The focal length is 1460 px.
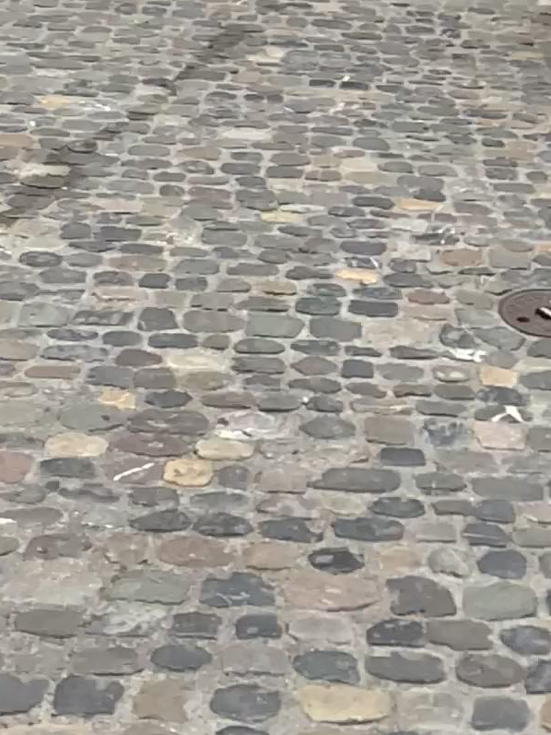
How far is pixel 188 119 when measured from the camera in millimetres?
4174

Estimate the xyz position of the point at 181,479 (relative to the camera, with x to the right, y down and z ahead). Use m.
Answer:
(-0.16, 0.19, 2.63)

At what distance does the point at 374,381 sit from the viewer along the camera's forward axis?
2.95m

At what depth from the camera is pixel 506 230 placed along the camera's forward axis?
360 centimetres

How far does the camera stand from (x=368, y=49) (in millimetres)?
4822

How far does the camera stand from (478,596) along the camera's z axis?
237 cm

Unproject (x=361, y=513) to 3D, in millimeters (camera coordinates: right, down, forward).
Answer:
(148, 249, 2559)

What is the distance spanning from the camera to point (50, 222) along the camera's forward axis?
11.6 ft

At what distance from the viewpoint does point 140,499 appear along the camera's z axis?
2.57 metres

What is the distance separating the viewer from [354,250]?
3467mm

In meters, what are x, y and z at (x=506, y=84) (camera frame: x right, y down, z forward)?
(0.73, -0.90, 4.58)

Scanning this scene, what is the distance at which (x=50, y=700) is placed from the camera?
215 centimetres
